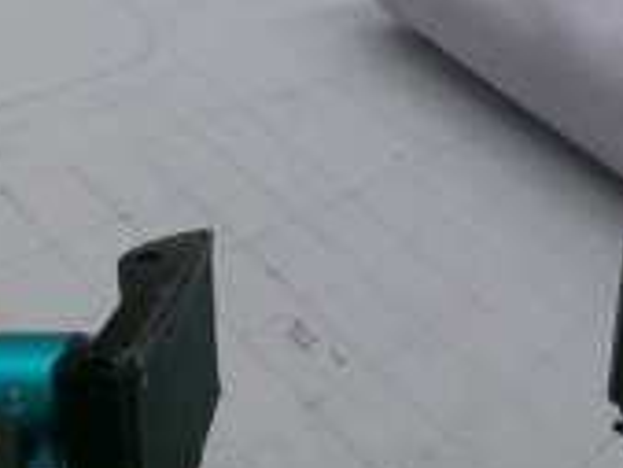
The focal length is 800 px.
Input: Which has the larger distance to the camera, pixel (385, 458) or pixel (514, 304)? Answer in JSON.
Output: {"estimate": "pixel (514, 304)"}
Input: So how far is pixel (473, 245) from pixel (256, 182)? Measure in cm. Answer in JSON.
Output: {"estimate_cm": 6.4}
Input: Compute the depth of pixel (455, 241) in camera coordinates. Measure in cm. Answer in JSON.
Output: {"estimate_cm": 22.3}
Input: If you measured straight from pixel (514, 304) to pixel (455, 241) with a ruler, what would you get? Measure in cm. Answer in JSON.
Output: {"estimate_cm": 2.5}
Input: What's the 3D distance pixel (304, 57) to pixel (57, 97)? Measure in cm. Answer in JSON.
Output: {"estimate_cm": 8.8}
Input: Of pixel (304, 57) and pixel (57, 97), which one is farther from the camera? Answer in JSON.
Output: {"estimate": "pixel (304, 57)"}
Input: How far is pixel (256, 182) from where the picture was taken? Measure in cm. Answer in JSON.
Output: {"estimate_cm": 22.6}
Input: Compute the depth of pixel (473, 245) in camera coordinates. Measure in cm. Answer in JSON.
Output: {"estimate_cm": 22.4}
